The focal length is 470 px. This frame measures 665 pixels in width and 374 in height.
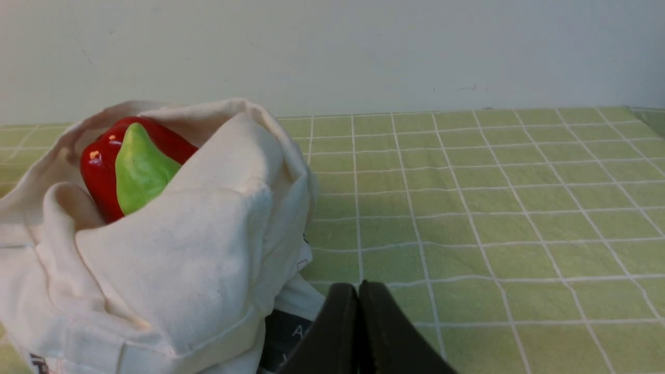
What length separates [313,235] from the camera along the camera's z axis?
0.396 metres

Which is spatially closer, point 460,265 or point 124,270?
point 124,270

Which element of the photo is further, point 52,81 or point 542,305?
point 52,81

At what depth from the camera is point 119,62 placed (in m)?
0.549

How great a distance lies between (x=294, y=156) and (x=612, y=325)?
23.1cm

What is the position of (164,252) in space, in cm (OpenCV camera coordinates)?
(-7.7, 2.4, 20.4)

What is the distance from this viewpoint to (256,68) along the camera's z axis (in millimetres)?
553

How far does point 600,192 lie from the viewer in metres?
0.431

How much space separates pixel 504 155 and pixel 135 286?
0.395 m

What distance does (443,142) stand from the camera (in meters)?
0.521

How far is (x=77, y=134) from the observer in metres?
0.316

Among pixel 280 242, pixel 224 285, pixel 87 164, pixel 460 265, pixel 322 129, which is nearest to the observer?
pixel 224 285

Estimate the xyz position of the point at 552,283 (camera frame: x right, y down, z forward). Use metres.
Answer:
(0.150, 0.063, 0.339)

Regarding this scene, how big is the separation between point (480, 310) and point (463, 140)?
249 mm

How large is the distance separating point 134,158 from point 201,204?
70 millimetres

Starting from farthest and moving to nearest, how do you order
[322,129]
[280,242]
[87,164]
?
[322,129], [87,164], [280,242]

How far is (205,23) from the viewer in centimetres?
52.1

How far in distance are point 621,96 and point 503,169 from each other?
22.3 centimetres

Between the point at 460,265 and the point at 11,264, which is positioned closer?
the point at 11,264

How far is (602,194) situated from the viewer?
42.8 cm

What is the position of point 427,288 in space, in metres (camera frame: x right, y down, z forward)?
(0.062, 0.067, 0.340)

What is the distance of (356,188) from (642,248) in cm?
24.0

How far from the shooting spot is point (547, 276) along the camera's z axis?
34.5cm
